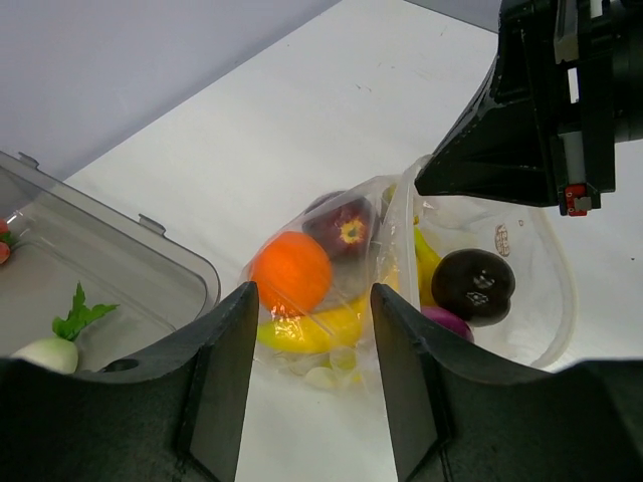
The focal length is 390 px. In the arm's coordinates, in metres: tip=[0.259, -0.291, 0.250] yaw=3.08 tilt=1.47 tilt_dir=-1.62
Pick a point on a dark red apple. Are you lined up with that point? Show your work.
Dark red apple: pixel (343, 230)
Where the gripper would land if lowered straight down: (355, 417)
Offset right in the picture ≈ -0.001 m
Offset up in the picture ≈ 0.141 m
Picture right, in the arm's axes = (cos(yaw), sin(yaw)) = (cos(3.08), sin(3.08)) = (-0.998, 0.062)
Picture up, in the arm's axes = (-sin(yaw), cos(yaw)) = (-0.062, -0.998)
Move = offset right * picture right + offset up * picture up = -0.001 * (-0.998, 0.062) + 0.141 * (-0.062, -0.998) = (-0.008, -0.141) m
Goal = tip + move = (0.259, -0.291) + (-0.008, -0.141) = (0.251, -0.432) m
Distance to move = sqrt((-0.008)^2 + (-0.141)^2) = 0.141 m
Lined up (within 0.02 m)? 0.141 >= 0.02, so no
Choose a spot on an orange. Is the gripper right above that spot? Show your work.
Orange: pixel (291, 271)
Where the gripper would land if lowered straight down: (355, 417)
Offset right in the picture ≈ -0.044 m
Offset up in the picture ≈ 0.098 m
Picture right, in the arm's axes = (cos(yaw), sin(yaw)) = (cos(3.08), sin(3.08)) = (-0.998, 0.062)
Picture up, in the arm's axes = (-sin(yaw), cos(yaw)) = (-0.062, -0.998)
Move = offset right * picture right + offset up * picture up = -0.044 * (-0.998, 0.062) + 0.098 * (-0.062, -0.998) = (0.038, -0.101) m
Goal = tip + move = (0.259, -0.291) + (0.038, -0.101) = (0.297, -0.392) m
Distance to move = sqrt(0.038^2 + (-0.101)^2) = 0.108 m
Lined up (within 0.02 m)? 0.108 >= 0.02, so no
